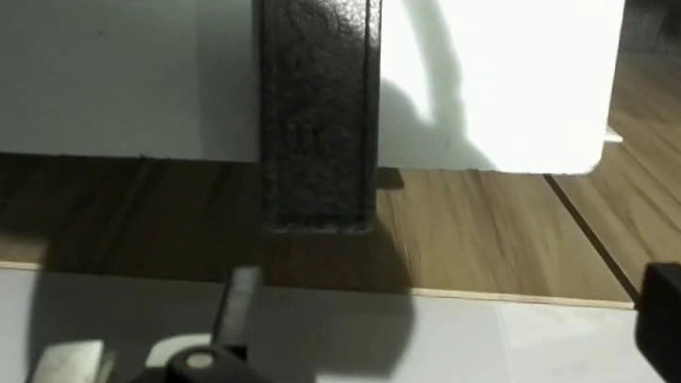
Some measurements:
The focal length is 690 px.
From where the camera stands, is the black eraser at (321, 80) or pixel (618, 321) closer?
black eraser at (321, 80)

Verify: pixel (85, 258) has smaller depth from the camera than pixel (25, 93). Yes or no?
No.

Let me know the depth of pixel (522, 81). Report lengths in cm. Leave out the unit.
31.0

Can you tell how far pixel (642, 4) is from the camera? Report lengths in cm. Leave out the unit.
124.7

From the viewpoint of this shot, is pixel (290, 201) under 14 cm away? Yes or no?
No.

